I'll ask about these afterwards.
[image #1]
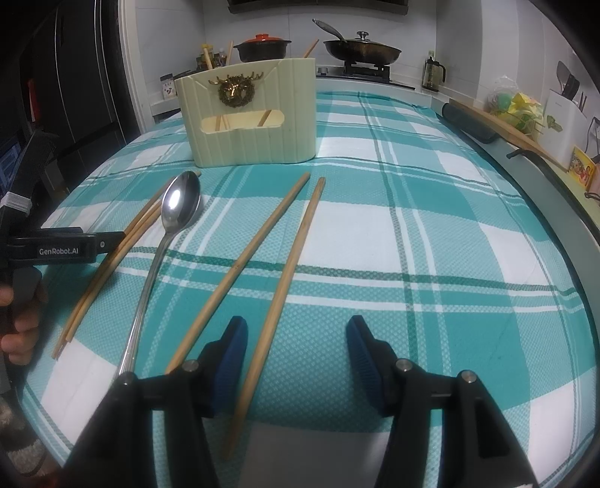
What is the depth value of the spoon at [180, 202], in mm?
178 mm
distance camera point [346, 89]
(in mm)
562 mm
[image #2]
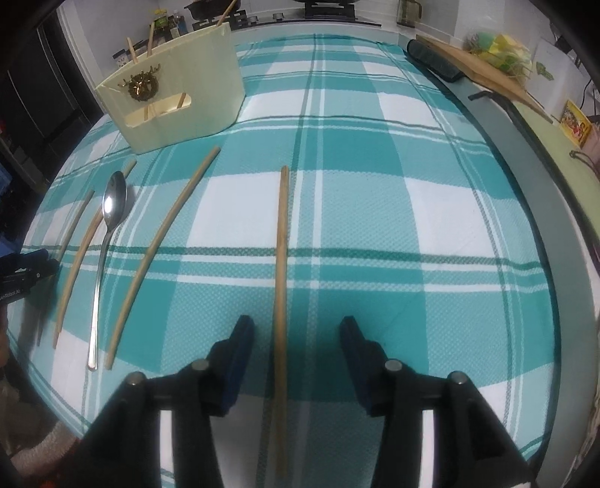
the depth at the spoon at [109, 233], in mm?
180 mm
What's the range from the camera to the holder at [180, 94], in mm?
173 mm
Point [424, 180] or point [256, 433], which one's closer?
point [256, 433]
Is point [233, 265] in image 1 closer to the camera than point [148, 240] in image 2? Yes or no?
yes
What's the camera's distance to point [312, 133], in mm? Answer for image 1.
234 mm
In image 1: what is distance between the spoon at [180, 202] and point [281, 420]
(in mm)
180 mm
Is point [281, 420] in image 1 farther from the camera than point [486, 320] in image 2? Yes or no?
no
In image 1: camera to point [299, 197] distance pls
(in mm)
206 mm
